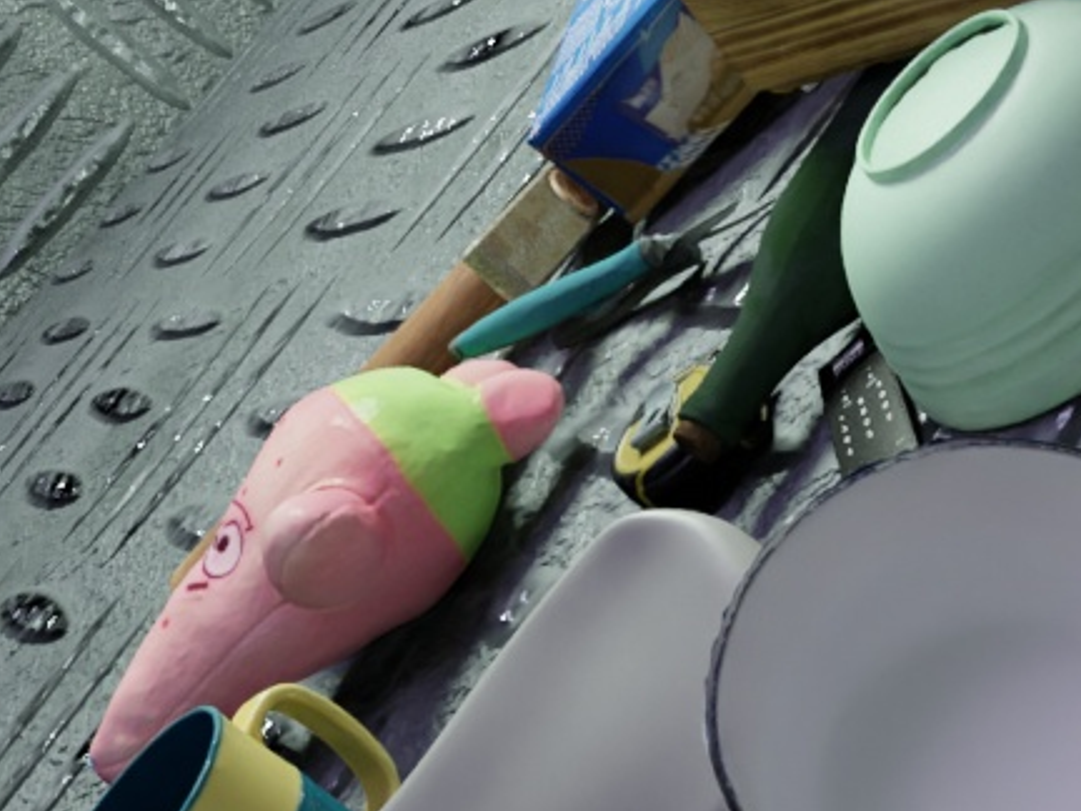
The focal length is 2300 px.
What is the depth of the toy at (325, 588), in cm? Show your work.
Edges: (97, 777), (558, 382)
Actual size across the line of sight ≈ 24.7 cm
Size in the image = √((558 − 97)² + (777 − 382)²) = 607 px
Depth = focal length × actual size ÷ size in the image = 2300 × 24.7 ÷ 607 = 93.6 cm
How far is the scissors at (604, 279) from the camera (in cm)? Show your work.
Edges: (455, 356), (723, 224)
Actual size across the line of sight ≈ 12.9 cm
Size in the image = √((723 − 455)² + (356 − 224)²) = 299 px
Depth = focal length × actual size ÷ size in the image = 2300 × 12.9 ÷ 299 = 99.2 cm
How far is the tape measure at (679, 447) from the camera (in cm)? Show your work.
Edges: (714, 362), (615, 483)
Actual size across the line of sight ≈ 5.6 cm
Size in the image = √((714 − 615)² + (483 − 362)²) = 156 px
Depth = focal length × actual size ÷ size in the image = 2300 × 5.6 ÷ 156 = 82.6 cm
